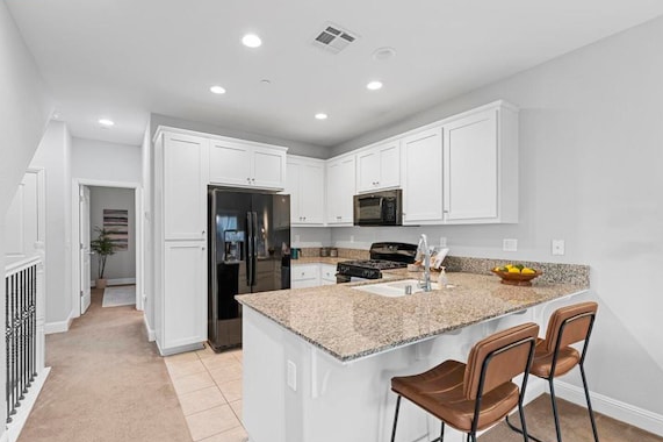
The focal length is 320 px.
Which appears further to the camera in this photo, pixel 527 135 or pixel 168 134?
pixel 168 134

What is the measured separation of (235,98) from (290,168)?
1.43 m

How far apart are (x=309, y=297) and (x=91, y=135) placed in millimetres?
4741

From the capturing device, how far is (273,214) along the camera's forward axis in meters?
3.92

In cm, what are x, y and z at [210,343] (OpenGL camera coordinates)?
(-140, -141, -371)

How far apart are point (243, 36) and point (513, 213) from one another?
262 cm

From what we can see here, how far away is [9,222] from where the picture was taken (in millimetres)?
3850

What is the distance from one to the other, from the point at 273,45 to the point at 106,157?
4072 mm

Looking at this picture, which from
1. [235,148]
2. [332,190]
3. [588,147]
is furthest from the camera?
[332,190]

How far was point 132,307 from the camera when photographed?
5.48 meters

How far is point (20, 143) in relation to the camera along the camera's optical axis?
7.70 ft

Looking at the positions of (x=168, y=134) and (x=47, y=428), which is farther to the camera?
(x=168, y=134)

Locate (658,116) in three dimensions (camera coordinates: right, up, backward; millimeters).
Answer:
(2192, 698, -2239)

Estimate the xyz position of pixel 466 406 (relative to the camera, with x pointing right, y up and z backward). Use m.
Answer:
(0.54, -0.74, -1.32)

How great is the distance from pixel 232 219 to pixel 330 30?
7.15 ft

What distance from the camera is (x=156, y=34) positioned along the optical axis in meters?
2.28

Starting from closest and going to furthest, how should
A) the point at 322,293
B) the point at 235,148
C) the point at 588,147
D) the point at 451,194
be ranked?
1. the point at 322,293
2. the point at 588,147
3. the point at 451,194
4. the point at 235,148

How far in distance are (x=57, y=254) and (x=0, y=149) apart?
2853mm

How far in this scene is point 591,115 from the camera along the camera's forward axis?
2531 mm

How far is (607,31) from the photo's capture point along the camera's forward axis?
237cm

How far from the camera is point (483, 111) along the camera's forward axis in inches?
113

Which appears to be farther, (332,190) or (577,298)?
(332,190)

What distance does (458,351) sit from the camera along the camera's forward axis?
1.99m
